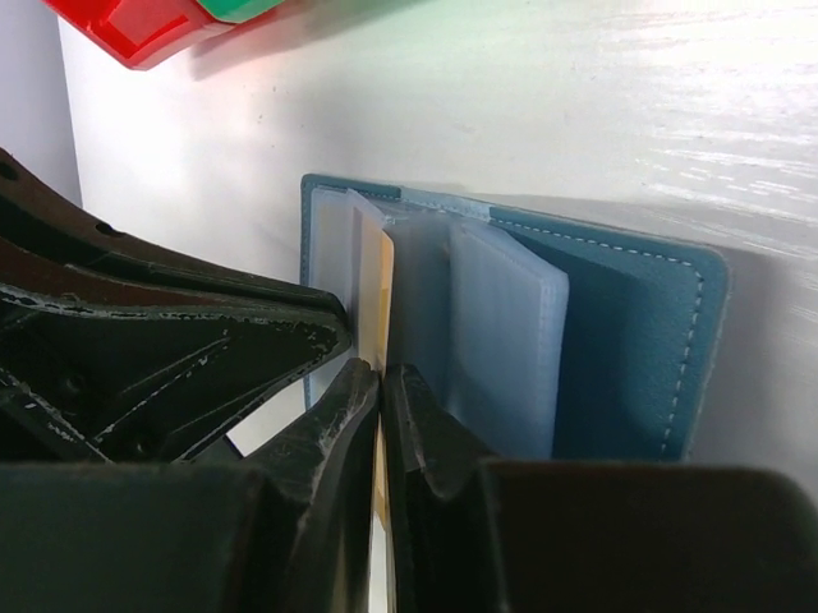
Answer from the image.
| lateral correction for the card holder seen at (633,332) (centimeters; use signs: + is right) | 5.0 |
